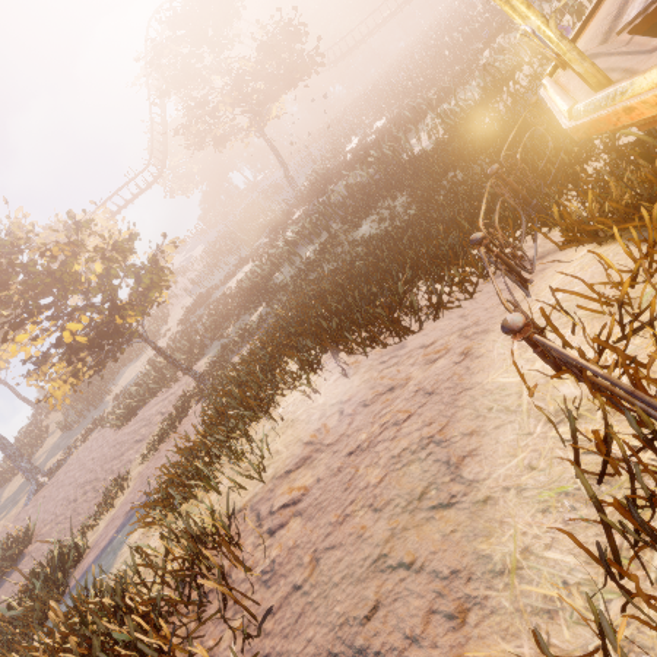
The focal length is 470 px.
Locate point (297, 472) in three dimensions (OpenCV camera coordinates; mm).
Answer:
(-310, 1314, 4416)

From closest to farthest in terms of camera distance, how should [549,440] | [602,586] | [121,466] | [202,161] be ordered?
[602,586]
[549,440]
[121,466]
[202,161]

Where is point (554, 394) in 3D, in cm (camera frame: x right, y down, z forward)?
(135, 39, 302)

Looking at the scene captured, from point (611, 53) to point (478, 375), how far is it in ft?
9.88

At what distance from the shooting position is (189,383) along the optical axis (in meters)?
17.4

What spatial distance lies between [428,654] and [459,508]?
2.42 feet

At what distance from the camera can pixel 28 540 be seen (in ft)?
49.8

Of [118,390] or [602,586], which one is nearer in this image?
[602,586]

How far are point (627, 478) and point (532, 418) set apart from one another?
0.64m

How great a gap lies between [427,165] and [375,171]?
17.5ft

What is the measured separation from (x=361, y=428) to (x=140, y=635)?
221 cm

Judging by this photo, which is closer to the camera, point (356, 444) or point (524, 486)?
point (524, 486)

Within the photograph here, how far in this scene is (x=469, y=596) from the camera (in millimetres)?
2242

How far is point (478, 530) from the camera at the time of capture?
2498 millimetres

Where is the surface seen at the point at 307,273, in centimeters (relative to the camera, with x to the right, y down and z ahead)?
(-71, -176, 1462)

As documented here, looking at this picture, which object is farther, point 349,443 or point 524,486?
point 349,443

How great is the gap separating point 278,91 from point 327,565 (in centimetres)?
3150

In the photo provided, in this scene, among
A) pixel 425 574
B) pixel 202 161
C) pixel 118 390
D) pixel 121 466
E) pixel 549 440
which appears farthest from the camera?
pixel 202 161

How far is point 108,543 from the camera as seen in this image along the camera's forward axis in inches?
349

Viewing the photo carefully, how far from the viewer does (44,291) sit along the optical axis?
1418 cm

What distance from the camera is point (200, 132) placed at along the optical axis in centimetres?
3108

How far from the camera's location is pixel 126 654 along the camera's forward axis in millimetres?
3345

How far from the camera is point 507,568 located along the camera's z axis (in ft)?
7.45
